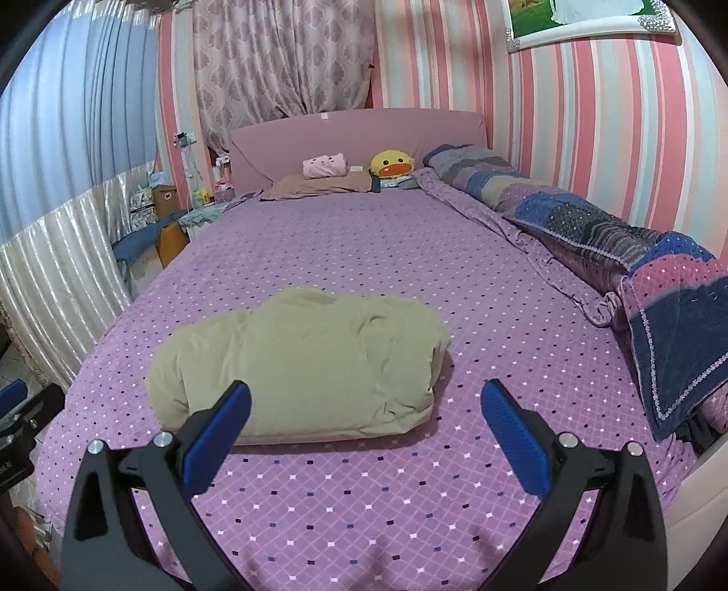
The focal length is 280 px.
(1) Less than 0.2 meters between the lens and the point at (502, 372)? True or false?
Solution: false
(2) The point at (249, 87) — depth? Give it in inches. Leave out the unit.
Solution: 59
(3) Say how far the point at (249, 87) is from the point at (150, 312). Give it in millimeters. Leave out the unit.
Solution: 1798
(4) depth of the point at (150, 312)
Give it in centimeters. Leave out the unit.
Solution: 70
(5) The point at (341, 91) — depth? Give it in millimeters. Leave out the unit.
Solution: 1669
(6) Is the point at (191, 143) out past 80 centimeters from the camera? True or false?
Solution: true
